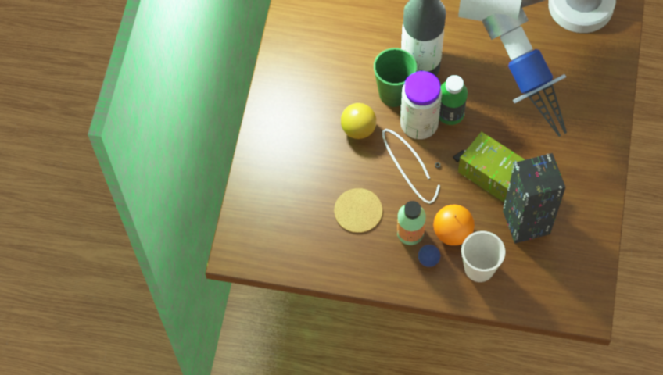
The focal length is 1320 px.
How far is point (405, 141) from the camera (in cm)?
247.8
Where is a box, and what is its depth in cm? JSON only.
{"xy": [533, 198], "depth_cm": 222.0}
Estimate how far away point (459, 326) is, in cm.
325.4
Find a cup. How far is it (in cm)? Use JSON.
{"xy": [482, 255], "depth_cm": 237.6}
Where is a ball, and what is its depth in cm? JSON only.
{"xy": [429, 255], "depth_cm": 234.1}
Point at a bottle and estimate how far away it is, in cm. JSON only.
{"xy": [453, 101], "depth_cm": 242.0}
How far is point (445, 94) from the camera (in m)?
2.421
